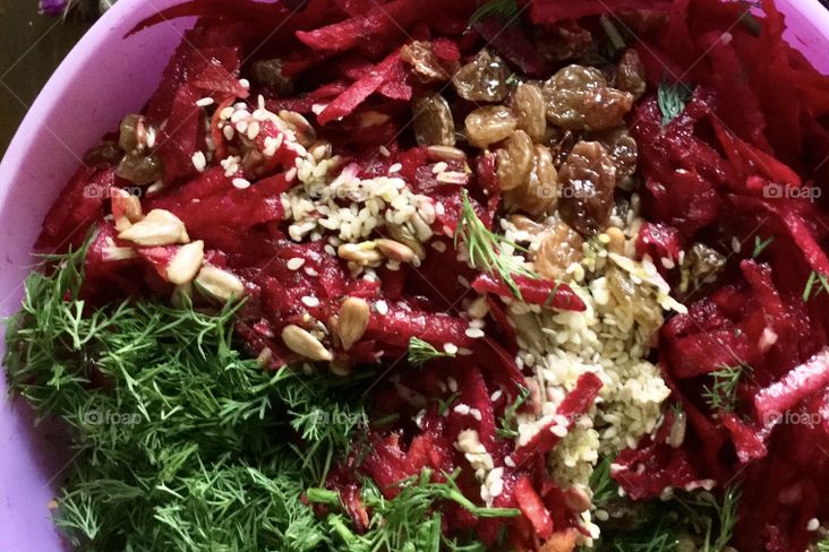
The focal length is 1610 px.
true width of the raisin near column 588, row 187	11 millimetres
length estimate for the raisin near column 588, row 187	19 millimetres
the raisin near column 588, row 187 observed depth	318 millimetres
